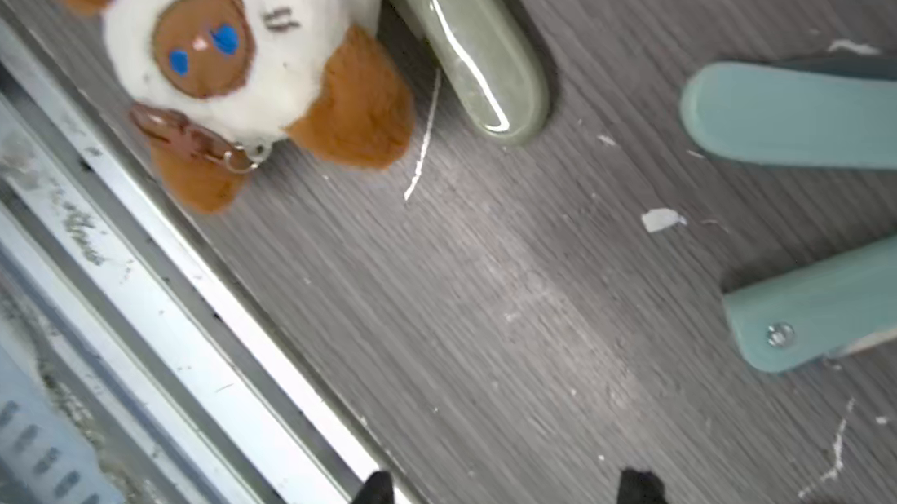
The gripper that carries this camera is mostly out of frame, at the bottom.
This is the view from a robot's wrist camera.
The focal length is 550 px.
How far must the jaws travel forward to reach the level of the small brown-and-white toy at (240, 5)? About 6.1 cm.
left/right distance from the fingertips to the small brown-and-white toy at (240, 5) Left by 6.3 cm.
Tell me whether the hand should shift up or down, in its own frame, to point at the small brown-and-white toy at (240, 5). Up.
